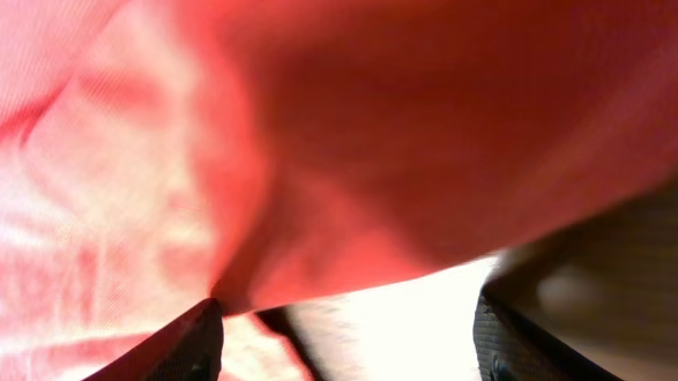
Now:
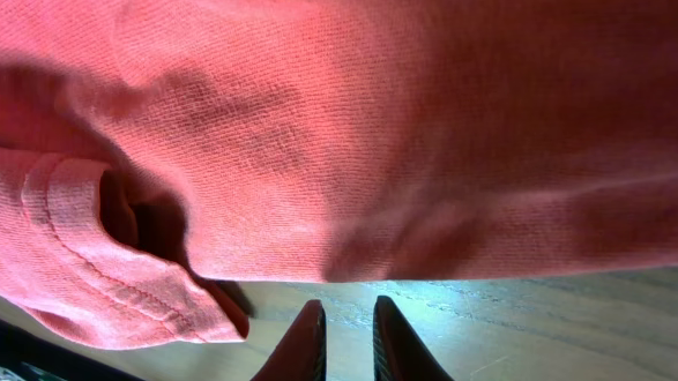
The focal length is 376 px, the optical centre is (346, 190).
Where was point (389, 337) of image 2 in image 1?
on the gripper
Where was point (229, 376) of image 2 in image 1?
out of view
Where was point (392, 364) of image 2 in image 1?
on the gripper
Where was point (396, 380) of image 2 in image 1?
on the gripper
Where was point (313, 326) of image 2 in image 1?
on the gripper
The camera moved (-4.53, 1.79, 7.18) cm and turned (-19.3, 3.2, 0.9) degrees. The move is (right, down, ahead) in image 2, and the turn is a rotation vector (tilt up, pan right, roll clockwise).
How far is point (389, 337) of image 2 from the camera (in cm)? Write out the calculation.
Same point in image 1: it moves with the camera, so can't triangulate
Estimated depth ≈ 7.1 cm
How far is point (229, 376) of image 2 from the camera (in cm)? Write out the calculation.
Same point in image 1: out of view, so can't triangulate
Estimated depth ≈ 21.2 cm
